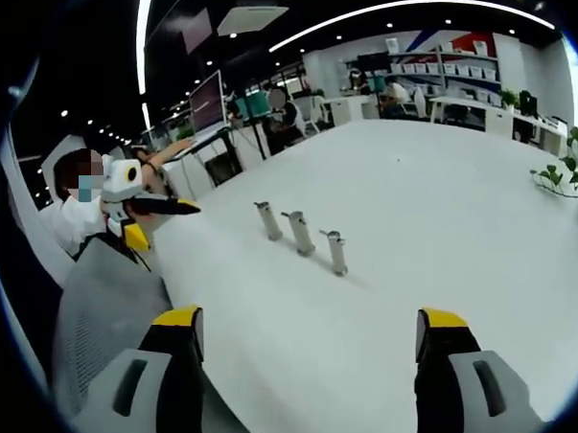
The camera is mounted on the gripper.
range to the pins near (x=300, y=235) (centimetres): 27
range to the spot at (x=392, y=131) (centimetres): 72
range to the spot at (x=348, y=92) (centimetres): 396
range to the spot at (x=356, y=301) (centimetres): 21
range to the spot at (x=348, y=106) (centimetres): 292
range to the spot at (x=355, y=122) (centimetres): 103
